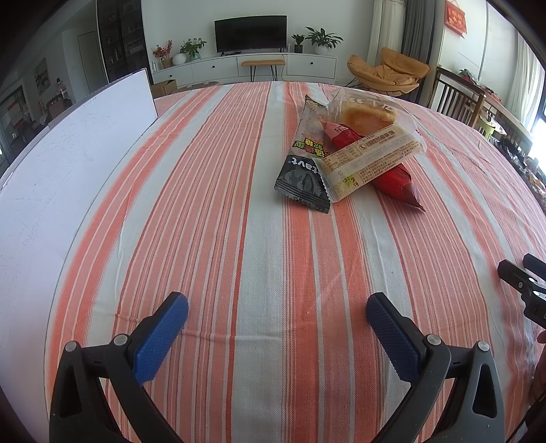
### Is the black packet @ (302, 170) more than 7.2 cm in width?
no

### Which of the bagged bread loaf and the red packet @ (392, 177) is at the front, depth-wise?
the red packet

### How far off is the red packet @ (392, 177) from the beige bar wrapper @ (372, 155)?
2.4 cm

